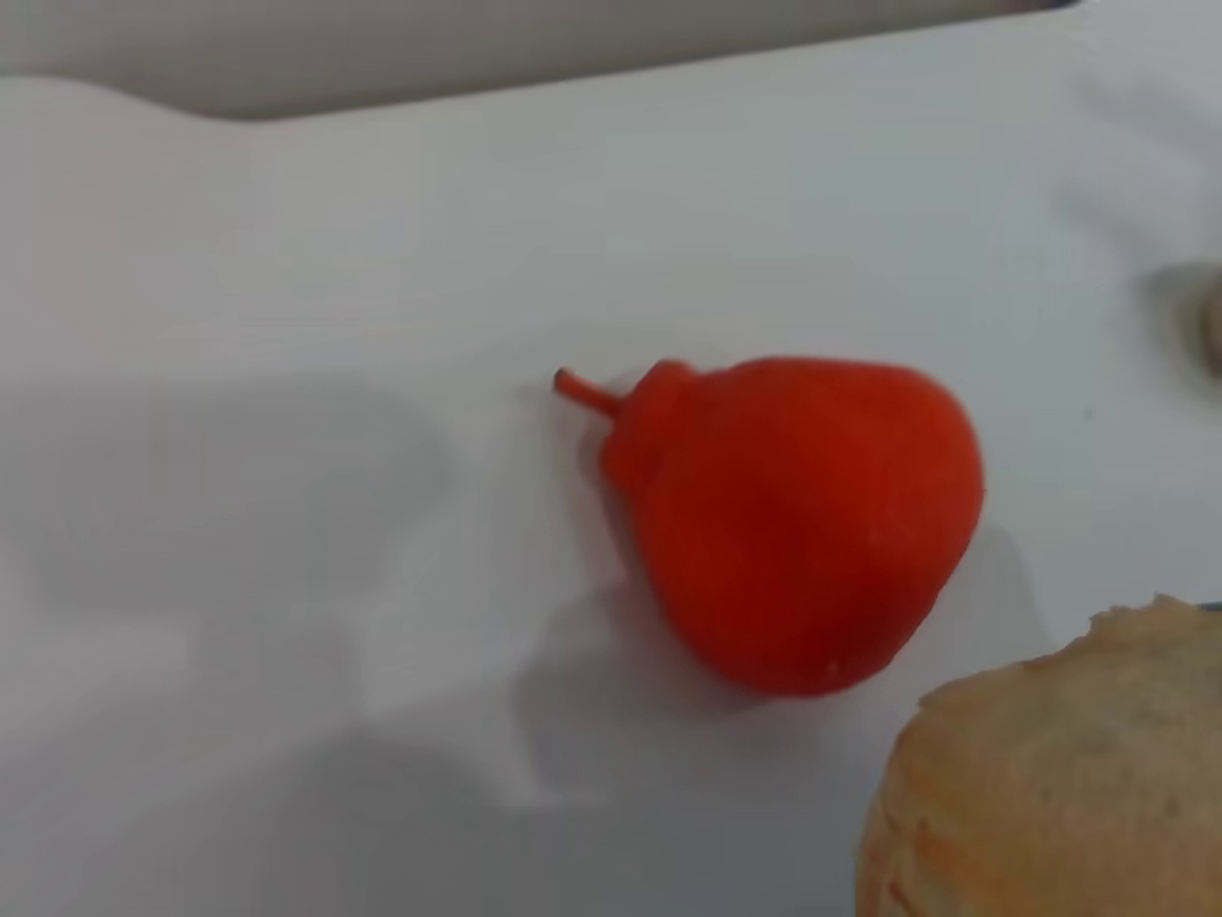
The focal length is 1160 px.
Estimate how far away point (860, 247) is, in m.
0.353
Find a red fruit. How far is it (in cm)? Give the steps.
Position in the image: (804, 495)
Endpoints: (634, 531), (977, 520)
Span in pixels = √((977 − 634)² + (531 − 520)²) = 343 px
True span ≈ 7.8 cm
Depth = focal length × true span ÷ span in pixels = 1160 × 7.8 ÷ 343 = 26.4 cm
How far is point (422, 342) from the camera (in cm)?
29.7
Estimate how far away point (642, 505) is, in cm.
27.4
